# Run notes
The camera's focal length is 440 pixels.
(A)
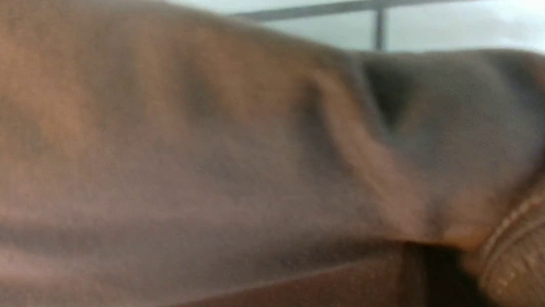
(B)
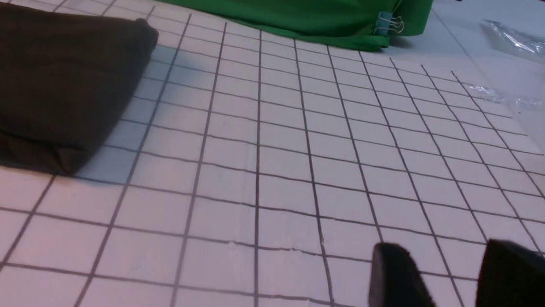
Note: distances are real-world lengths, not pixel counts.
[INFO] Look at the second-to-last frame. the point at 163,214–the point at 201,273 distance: 20 millimetres
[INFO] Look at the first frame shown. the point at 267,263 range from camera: 121 millimetres
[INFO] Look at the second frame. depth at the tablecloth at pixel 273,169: 378 millimetres
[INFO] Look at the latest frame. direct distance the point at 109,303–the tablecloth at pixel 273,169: 173 millimetres
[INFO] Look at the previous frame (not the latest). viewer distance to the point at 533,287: 86 millimetres
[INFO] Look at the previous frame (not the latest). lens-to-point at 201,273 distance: 123 millimetres
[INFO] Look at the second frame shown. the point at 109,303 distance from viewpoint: 248 millimetres
